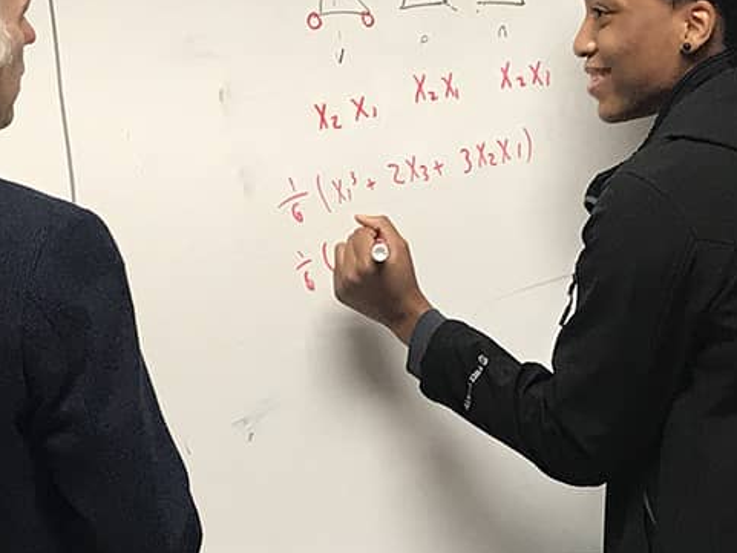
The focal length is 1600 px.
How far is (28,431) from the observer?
134cm

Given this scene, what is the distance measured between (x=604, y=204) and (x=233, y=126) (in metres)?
0.49

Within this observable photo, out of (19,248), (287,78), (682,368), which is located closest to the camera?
(19,248)

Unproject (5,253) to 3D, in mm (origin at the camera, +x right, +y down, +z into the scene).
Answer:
(-292, -18, 1291)

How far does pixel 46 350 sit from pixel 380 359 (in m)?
0.69

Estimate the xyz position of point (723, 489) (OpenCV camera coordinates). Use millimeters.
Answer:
(352, 211, 1585)

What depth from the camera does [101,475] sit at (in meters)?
1.32

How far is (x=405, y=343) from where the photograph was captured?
188 cm

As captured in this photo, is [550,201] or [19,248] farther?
[550,201]

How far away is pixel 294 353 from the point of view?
1905 millimetres

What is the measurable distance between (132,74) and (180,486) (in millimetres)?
630

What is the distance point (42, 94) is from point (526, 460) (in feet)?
2.37

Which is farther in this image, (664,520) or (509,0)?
(509,0)

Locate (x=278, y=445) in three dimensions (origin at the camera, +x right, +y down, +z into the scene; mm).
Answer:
(-108, 202, 1911)

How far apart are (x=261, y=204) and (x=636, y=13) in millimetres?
486

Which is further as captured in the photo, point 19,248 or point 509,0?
point 509,0

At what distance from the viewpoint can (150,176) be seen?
1.87 metres

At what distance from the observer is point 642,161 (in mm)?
1612

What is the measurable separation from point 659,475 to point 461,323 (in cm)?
29

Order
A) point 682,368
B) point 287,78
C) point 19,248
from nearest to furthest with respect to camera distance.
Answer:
point 19,248
point 682,368
point 287,78

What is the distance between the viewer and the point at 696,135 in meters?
1.60

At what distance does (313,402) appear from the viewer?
191cm

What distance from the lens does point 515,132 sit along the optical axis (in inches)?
76.3
